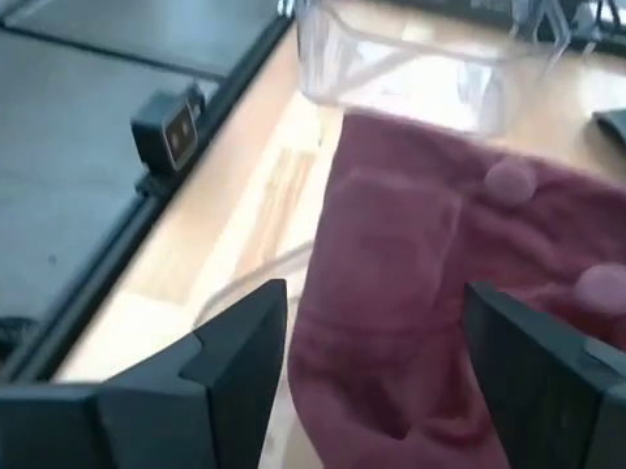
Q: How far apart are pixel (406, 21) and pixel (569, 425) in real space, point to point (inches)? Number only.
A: 25.3
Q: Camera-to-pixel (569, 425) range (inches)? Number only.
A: 2.5
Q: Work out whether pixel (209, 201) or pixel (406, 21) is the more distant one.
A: pixel (406, 21)
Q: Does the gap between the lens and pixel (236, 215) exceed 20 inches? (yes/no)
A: No.
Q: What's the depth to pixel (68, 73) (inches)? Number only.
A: 81.2
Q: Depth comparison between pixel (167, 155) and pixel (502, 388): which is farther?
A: pixel (167, 155)
